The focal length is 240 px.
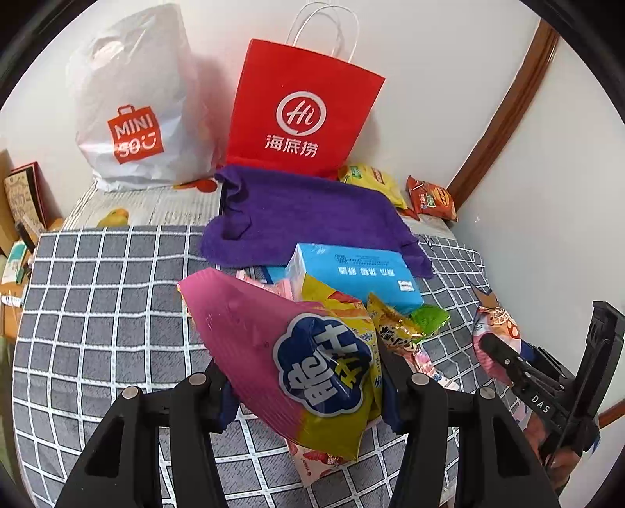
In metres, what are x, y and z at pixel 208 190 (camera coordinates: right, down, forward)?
(-0.174, -0.143, 0.381)

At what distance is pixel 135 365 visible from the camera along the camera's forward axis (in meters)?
0.18

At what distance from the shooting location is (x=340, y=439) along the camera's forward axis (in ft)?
0.24

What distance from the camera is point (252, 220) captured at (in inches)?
13.91

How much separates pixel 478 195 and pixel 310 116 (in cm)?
59.7

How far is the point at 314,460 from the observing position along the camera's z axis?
163 mm

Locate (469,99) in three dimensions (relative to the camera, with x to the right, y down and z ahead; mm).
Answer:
(433, -462, 405)

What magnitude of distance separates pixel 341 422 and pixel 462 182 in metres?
0.81

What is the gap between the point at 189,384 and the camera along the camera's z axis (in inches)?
2.77

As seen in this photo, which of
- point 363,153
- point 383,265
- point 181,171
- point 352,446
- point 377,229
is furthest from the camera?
point 363,153

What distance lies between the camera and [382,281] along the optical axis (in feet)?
0.89

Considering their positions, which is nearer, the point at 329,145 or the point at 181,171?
the point at 181,171

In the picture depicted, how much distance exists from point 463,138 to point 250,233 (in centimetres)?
66.5

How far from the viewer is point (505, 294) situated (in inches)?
20.14

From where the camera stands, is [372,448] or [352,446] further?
[372,448]

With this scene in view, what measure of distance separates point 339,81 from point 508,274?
64.0cm

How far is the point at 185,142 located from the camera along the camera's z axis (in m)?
0.30

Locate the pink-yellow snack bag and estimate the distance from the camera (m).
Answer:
(289, 360), 0.072 m
